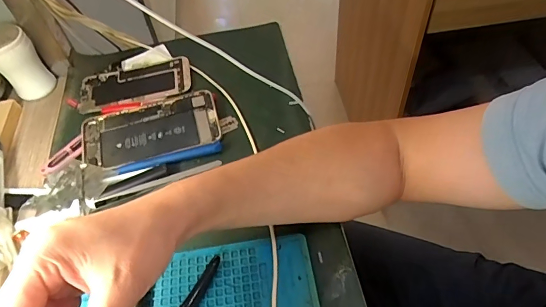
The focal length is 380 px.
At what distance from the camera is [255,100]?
1.516 feet

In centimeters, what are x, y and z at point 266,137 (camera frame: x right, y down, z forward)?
(-0.7, -1.8, 43.0)

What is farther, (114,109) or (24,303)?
(114,109)

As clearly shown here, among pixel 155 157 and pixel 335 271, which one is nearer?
pixel 335 271

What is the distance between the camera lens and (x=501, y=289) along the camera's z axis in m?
0.52

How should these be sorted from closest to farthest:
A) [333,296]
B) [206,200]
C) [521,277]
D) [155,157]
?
[206,200]
[333,296]
[155,157]
[521,277]

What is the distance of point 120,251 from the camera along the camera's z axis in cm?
22.0

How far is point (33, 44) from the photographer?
0.48 metres

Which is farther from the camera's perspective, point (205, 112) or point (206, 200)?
point (205, 112)

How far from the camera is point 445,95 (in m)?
1.20

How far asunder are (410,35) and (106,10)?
32.91 inches

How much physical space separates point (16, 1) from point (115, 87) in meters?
0.14

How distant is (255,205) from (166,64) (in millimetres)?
301

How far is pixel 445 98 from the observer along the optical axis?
1.21 m

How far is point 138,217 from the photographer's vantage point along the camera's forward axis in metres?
0.24

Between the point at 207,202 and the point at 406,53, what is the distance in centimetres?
103.4

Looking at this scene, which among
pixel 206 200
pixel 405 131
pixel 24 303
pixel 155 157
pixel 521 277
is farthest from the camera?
pixel 521 277

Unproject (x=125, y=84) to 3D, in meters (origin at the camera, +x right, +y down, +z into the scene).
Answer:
(-0.197, -0.092, 0.510)

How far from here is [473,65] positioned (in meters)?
1.10

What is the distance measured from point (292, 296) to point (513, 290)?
36.9 cm

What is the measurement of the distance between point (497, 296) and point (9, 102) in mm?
683

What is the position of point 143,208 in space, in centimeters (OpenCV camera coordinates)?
(-8.4, 3.6, 24.7)

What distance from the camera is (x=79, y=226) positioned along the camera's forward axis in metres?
0.22
